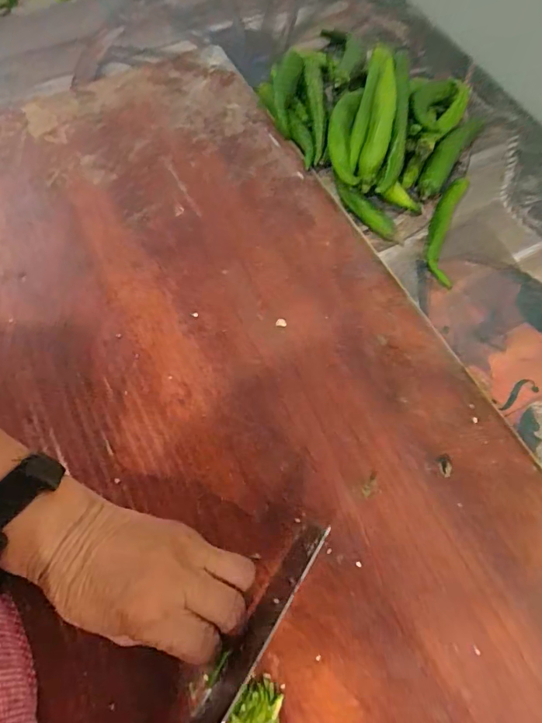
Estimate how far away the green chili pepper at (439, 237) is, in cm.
45.0
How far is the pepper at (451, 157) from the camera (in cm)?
48.8
